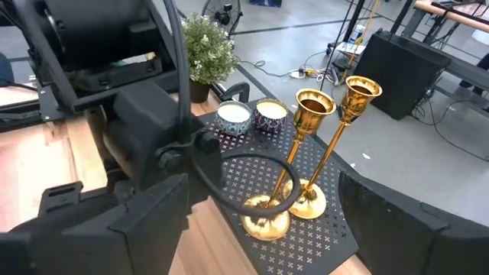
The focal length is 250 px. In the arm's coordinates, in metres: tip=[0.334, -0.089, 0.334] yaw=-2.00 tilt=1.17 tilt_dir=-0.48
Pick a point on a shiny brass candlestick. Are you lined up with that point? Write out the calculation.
Shiny brass candlestick: at (364, 91)
Going straight down, the gripper lands: below the image
Offset right in the image: about 0.109 m
Offset up in the image: about 0.132 m
Image right, in the arm's axes = (cos(yaw), sin(yaw)) = (cos(-2.00), sin(-2.00)) = (-0.416, -0.909)
Image up, in the arm's axes = (-sin(yaw), cos(yaw)) = (0.909, -0.416)
Move = offset right * image right + offset up * image up = 0.109 * (-0.416, -0.909) + 0.132 * (0.909, -0.416) = (0.075, -0.154) m
Goal = tip + move = (0.334, -0.089) + (0.075, -0.154) = (0.409, -0.243) m
Length of the move = sqrt(0.075^2 + (-0.154)^2) = 0.171 m
Lined up (within 0.02 m)? 0.171 >= 0.02, so no
